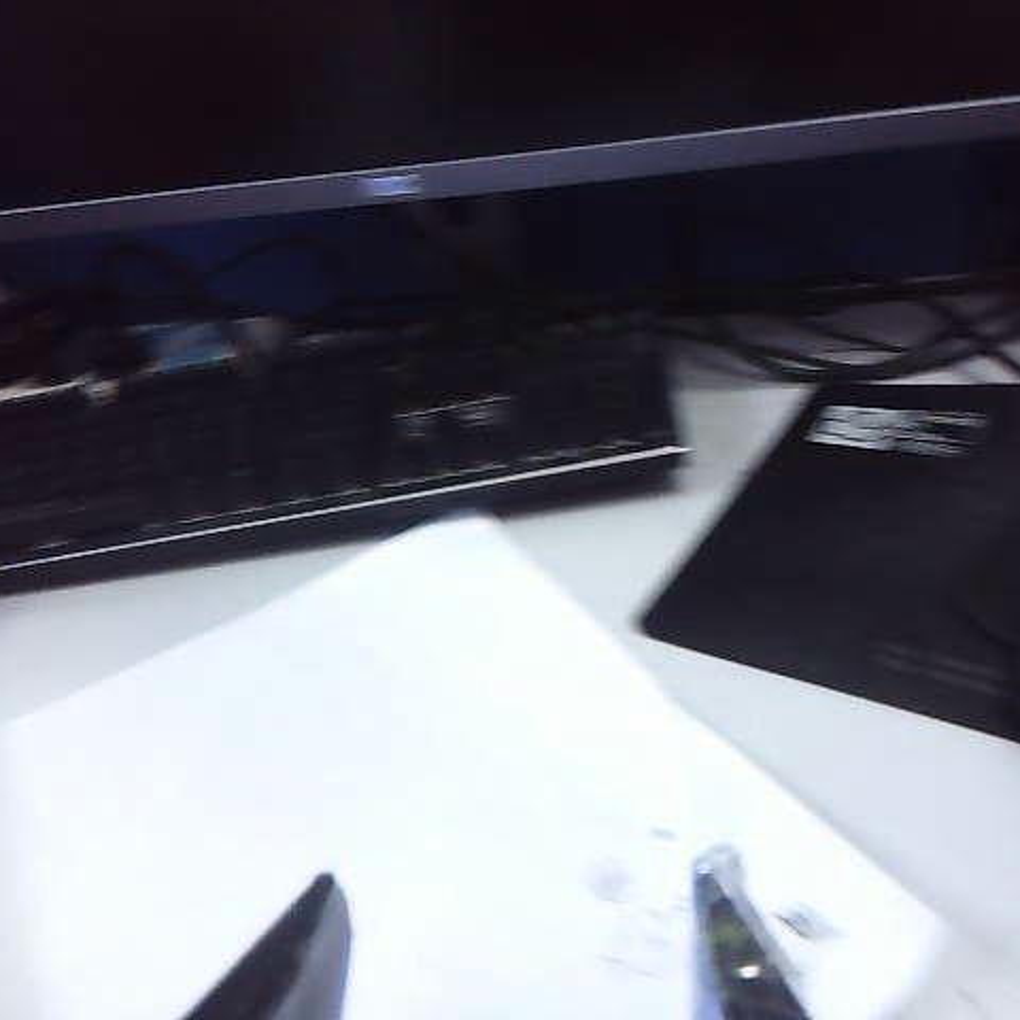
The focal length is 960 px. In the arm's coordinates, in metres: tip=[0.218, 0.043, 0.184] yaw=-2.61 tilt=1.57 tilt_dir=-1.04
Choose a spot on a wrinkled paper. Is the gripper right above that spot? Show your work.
Wrinkled paper: at (402, 723)
Spot straight below the gripper: below the picture
Offset right in the picture ≈ -0.098 m
Offset up in the picture ≈ 0.200 m
Picture right, in the arm's axes = (cos(yaw), sin(yaw)) = (cos(-2.61), sin(-2.61)) = (-0.862, -0.507)
Picture up, in the arm's axes = (-sin(yaw), cos(yaw)) = (0.507, -0.862)
Move = offset right × picture right + offset up × picture up = -0.098 × (-0.862, -0.507) + 0.200 × (0.507, -0.862) = (0.186, -0.123) m
Target = tip + move = (0.218, 0.043) + (0.186, -0.123) = (0.404, -0.080) m
Length of the move = √(0.186² + (-0.123)²) = 0.223 m
Lined up (within 0.02 m)? 0.223 ≥ 0.02, so no
